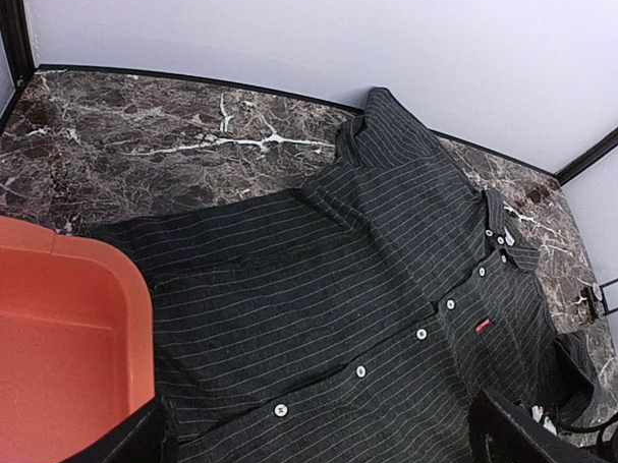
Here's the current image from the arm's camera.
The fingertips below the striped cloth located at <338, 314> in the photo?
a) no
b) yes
b

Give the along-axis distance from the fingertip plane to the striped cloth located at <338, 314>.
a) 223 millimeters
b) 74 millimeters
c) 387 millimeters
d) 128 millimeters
a

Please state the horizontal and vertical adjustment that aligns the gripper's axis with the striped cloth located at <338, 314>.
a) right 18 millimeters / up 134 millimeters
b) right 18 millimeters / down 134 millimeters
b

